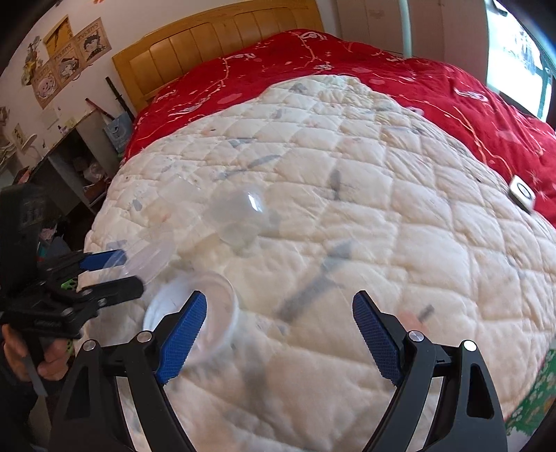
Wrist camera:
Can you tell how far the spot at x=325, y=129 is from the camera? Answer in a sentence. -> The z-distance from the camera to the spot at x=325, y=129 is 33.8 cm.
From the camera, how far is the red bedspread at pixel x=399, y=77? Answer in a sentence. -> The camera sees the red bedspread at pixel x=399, y=77 at a depth of 57.0 cm.
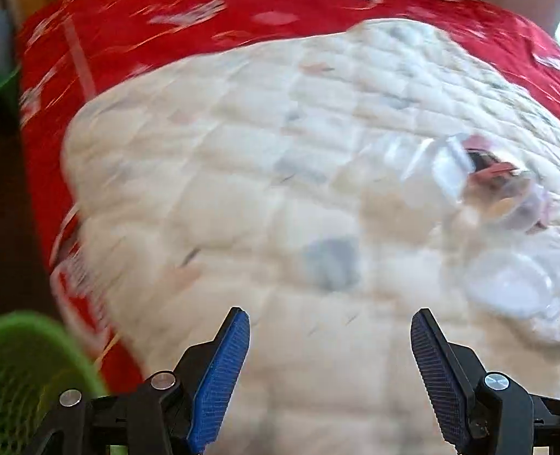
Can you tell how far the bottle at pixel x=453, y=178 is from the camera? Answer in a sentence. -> The z-distance from the camera to the bottle at pixel x=453, y=178 is 26.7 cm.
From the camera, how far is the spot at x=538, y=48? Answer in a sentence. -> The camera sees the spot at x=538, y=48 at a depth of 80.5 cm.
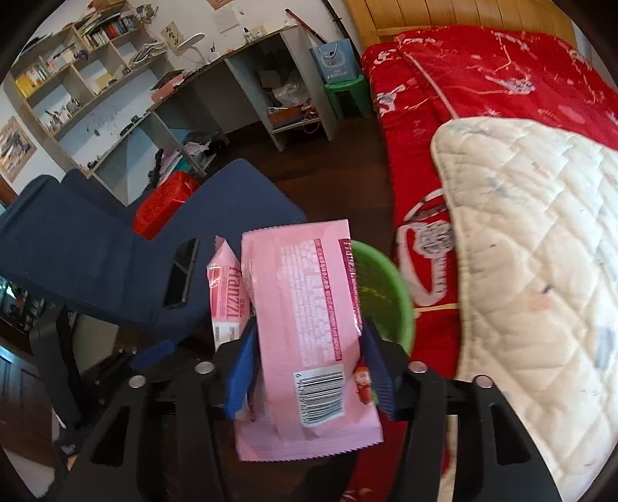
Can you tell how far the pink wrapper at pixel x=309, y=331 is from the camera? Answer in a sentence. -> The z-distance from the camera to the pink wrapper at pixel x=309, y=331 is 10.4 cm.
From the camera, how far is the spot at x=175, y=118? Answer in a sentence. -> The camera sees the spot at x=175, y=118 at a depth of 156.1 cm.
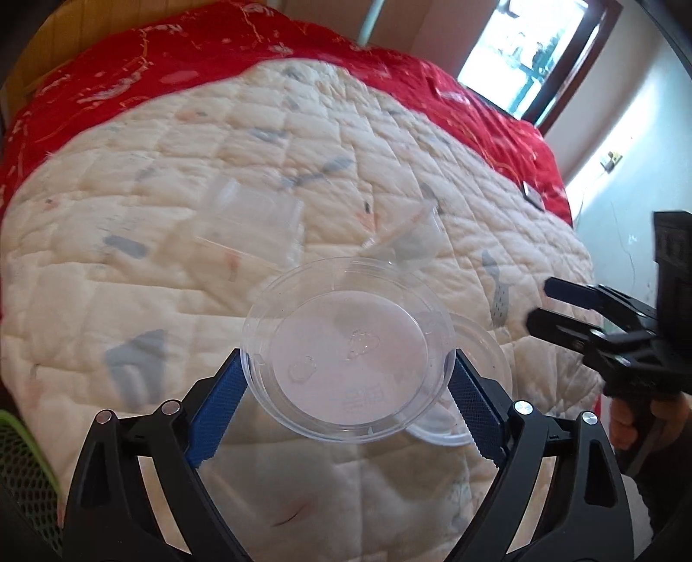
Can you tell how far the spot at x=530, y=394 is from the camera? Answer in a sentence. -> The z-distance from the camera to the spot at x=530, y=394 is 17.0 cm.
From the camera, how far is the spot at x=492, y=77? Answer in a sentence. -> The camera sees the spot at x=492, y=77 at a depth of 143.7 cm.
